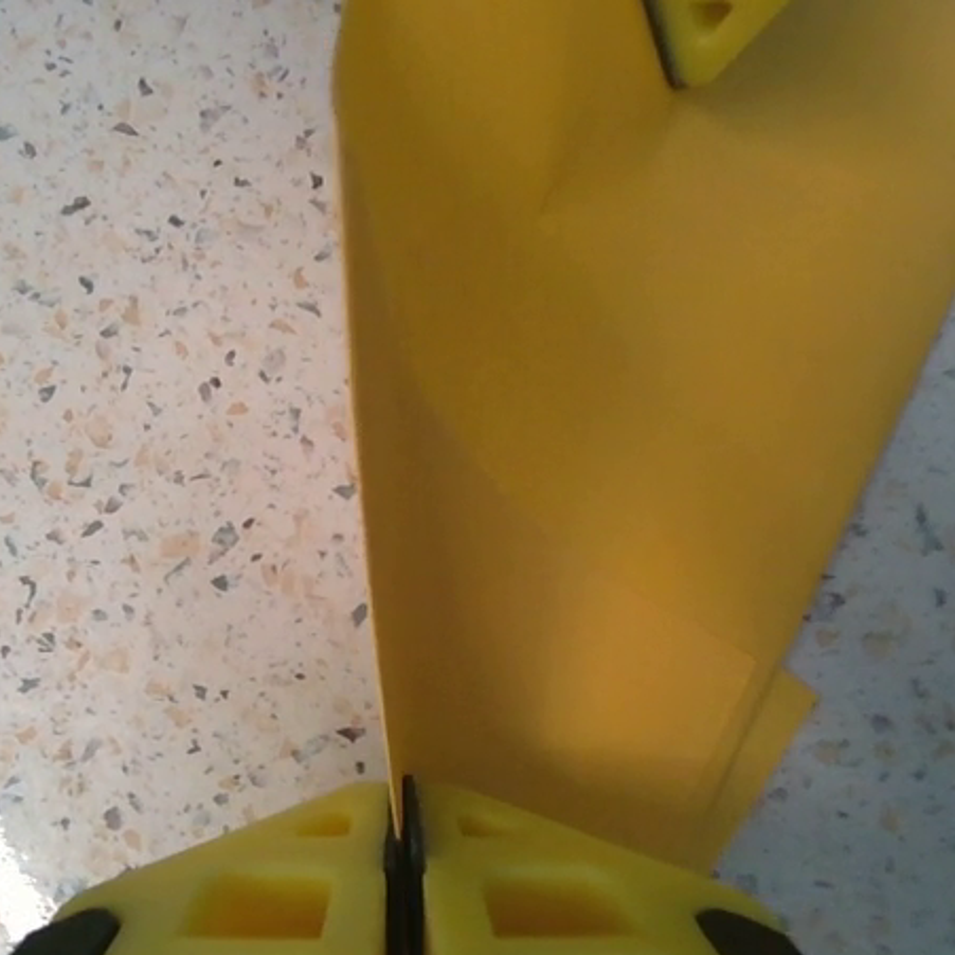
### Could you work out how far sideways the hand must move to line up with the paper at column 649, row 308? Answer in a sentence.
The side-to-side move that centers the gripper on the paper at column 649, row 308 is 3.5 centimetres right.

### how much further does the gripper need to advance to be level with the paper at column 649, row 308
Answer in a sentence.
The approach depth from the fingertips to the paper at column 649, row 308 is about 5.0 centimetres.

### vertical gripper-frame offset to the paper at column 649, row 308? Answer in a sentence.
Aligning the fingers with the paper at column 649, row 308, as seen in the wrist camera, takes a vertical move of 4.7 centimetres up.

